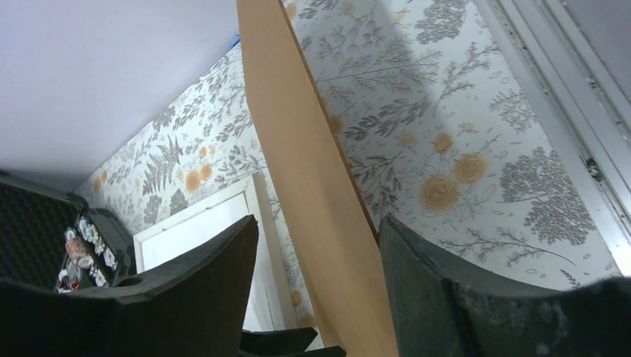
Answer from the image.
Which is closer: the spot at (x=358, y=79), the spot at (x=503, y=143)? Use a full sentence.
For the spot at (x=358, y=79) versus the spot at (x=503, y=143), closer to the camera is the spot at (x=503, y=143).
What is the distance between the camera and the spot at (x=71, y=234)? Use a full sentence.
Seen from the camera, the spot at (x=71, y=234) lies at a depth of 70.6 cm.
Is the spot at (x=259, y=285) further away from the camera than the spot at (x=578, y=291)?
yes
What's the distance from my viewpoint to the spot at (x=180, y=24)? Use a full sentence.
The photo places the spot at (x=180, y=24) at a depth of 48.4 cm.
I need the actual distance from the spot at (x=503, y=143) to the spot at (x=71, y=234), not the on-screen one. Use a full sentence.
From the spot at (x=503, y=143) to the spot at (x=71, y=234) it is 84.2 cm.
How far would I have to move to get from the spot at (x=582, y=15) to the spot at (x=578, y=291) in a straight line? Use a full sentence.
From the spot at (x=582, y=15) to the spot at (x=578, y=291) it is 36.0 cm.
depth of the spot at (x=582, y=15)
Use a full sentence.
The depth of the spot at (x=582, y=15) is 28.5 cm.
